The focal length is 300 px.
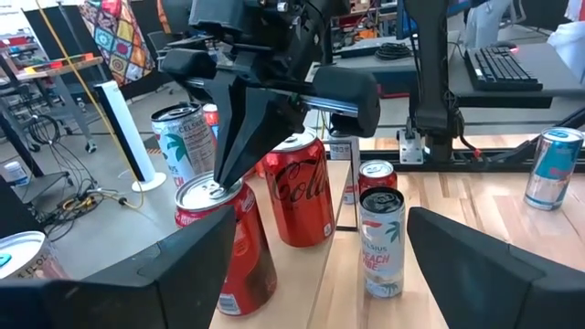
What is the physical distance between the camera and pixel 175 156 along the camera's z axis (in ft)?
1.05

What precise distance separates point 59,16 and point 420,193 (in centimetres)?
509.7

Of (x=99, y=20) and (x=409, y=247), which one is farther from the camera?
(x=99, y=20)

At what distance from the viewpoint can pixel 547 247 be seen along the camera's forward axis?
443 millimetres

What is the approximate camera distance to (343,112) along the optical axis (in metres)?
0.21

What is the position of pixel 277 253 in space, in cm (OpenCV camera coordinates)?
(-2.0, 9.6, 32.9)

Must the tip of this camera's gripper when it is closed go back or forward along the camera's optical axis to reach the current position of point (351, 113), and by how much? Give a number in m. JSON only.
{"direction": "forward", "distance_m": 0.096}

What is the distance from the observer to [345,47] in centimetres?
124.2

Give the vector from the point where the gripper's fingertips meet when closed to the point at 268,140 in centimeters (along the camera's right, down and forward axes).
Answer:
(-3.2, -4.1, 12.8)

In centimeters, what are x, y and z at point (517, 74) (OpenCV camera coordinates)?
(64.7, -27.0, 85.0)

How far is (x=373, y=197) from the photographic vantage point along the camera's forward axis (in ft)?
1.23

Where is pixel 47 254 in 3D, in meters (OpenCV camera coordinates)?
(-0.159, 0.056, 0.188)

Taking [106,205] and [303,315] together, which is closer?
[303,315]

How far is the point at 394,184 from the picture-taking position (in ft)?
1.57

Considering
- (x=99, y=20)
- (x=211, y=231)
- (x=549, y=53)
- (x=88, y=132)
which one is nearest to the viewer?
(x=211, y=231)

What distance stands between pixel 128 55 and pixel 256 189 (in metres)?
5.67

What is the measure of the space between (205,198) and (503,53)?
4.037ft

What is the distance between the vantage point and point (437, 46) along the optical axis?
0.50 meters

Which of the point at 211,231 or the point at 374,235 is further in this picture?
the point at 374,235

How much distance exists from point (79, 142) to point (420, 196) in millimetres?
4381

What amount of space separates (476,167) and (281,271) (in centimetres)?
53.1

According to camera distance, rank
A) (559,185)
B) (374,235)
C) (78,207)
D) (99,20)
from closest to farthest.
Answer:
(374,235), (559,185), (78,207), (99,20)

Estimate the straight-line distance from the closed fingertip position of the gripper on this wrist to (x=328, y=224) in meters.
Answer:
0.22

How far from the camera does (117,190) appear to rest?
8.654 feet

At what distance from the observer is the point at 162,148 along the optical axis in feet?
1.05

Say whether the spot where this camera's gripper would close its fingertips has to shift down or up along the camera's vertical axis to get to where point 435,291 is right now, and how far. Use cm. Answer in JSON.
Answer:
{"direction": "down", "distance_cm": 1.9}

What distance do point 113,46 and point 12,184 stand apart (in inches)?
120.85
